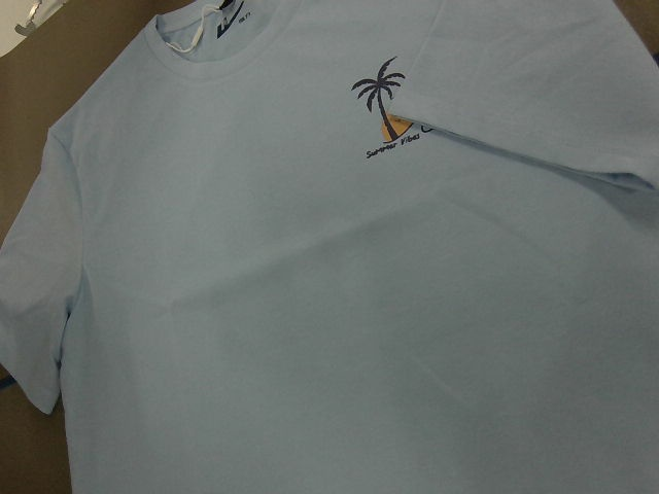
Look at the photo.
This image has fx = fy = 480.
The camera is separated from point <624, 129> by 26.9 centimetres.
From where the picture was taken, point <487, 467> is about 27.1 centimetres away.
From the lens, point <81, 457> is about 40.4 centimetres away.
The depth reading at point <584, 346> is 26.3 centimetres.
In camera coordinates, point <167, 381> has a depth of 38.1 centimetres.
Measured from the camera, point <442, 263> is 30.6 centimetres away.
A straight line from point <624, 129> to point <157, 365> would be 36.9 centimetres long.
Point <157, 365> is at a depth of 38.9 centimetres.
